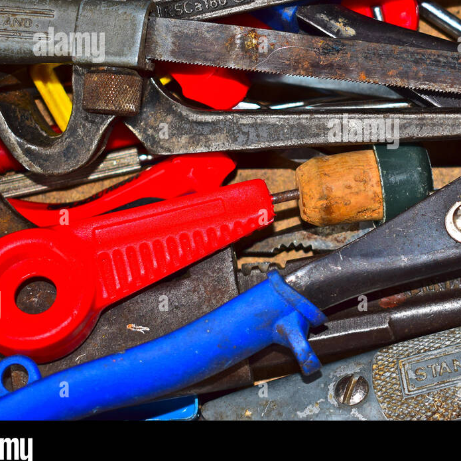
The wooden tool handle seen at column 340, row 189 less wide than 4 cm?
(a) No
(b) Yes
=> b
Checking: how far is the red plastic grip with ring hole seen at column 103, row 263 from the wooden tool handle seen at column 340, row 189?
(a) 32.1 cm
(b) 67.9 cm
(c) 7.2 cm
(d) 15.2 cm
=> c
